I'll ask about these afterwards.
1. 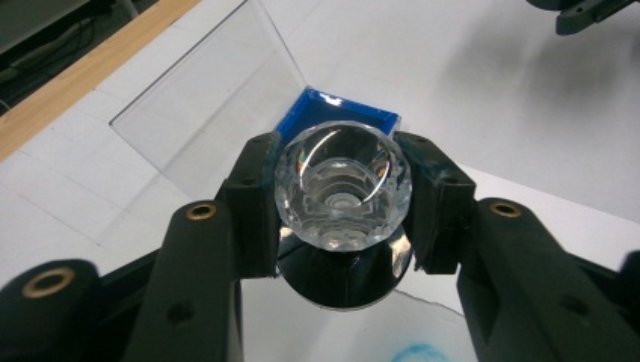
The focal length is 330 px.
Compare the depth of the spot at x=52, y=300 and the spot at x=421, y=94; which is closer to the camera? the spot at x=52, y=300
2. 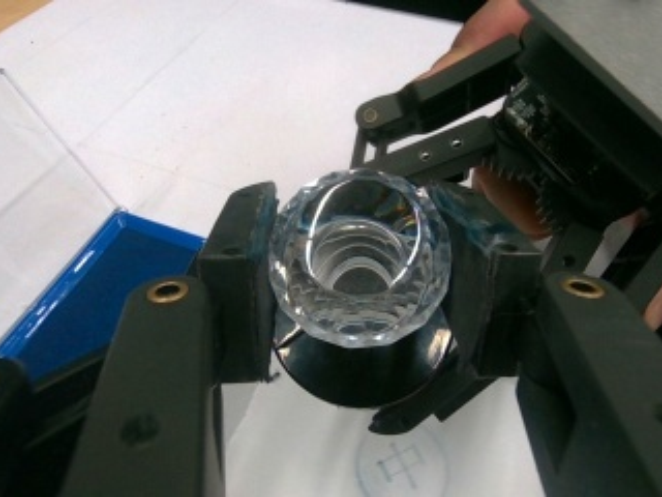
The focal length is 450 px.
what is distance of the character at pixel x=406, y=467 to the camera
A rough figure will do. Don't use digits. nineteen centimetres
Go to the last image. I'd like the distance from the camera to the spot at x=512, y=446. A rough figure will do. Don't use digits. twenty centimetres
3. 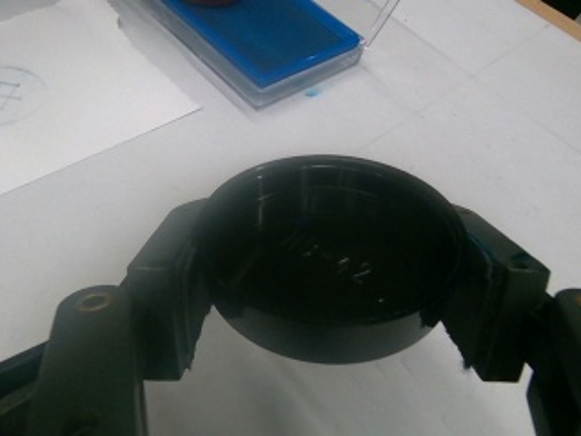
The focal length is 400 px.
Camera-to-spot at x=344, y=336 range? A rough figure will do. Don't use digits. seven centimetres
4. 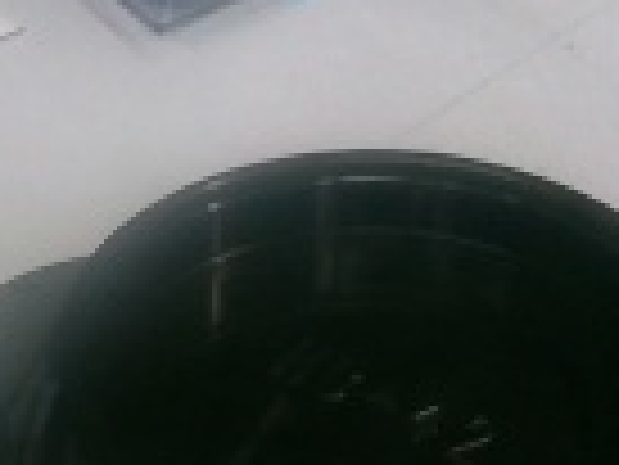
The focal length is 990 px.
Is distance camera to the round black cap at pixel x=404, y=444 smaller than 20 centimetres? yes
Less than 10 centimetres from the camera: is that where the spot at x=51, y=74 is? no
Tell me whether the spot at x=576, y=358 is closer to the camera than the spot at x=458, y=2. yes
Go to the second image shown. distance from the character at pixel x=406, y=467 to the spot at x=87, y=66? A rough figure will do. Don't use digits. thirty-seven centimetres
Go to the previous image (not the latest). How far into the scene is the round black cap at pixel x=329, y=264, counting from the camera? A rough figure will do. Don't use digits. ten centimetres
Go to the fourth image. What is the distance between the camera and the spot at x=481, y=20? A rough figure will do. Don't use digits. twenty-four centimetres
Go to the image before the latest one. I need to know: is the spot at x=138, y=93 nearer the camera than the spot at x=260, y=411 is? no
